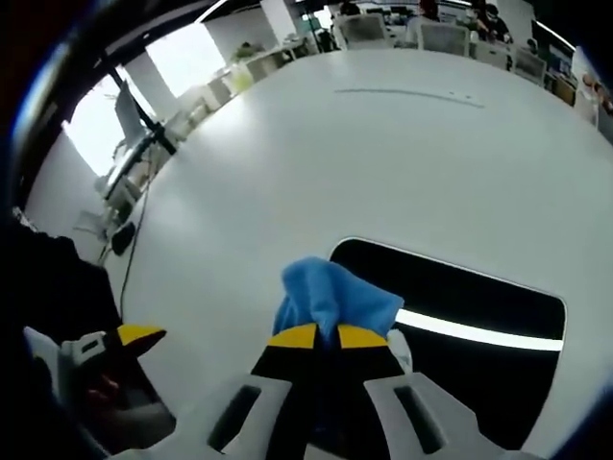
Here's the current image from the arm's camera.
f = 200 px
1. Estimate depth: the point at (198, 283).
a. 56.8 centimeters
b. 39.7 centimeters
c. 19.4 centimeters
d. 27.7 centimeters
c.
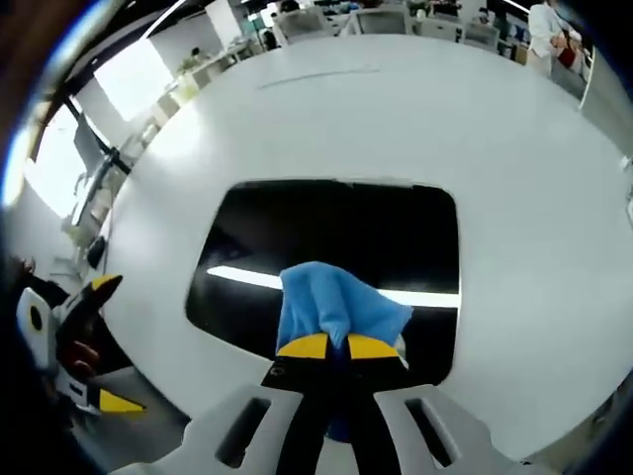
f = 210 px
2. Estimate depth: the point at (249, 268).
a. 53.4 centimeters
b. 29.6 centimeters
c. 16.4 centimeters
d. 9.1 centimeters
c.
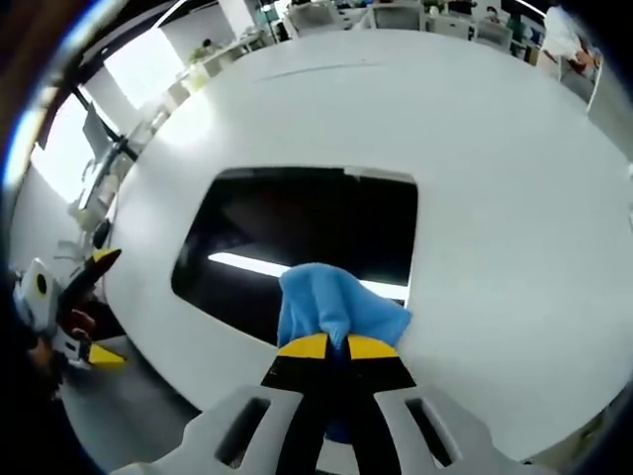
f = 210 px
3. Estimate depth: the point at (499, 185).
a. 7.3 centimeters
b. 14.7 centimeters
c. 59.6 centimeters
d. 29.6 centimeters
b.
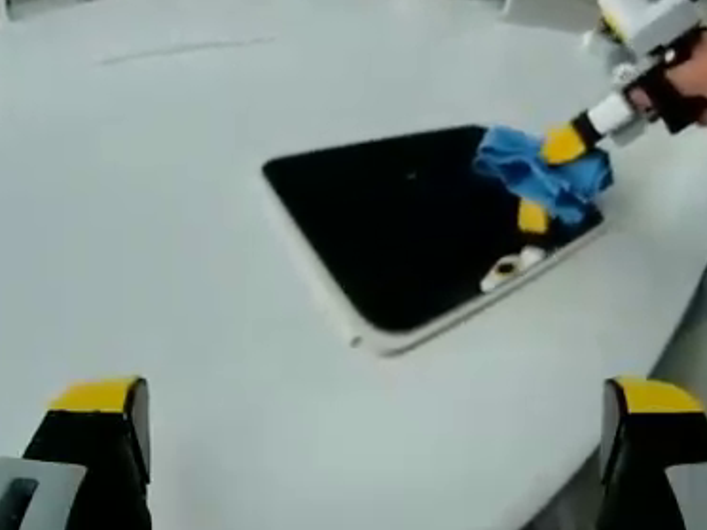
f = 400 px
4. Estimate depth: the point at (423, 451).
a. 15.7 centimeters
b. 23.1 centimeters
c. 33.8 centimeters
a.
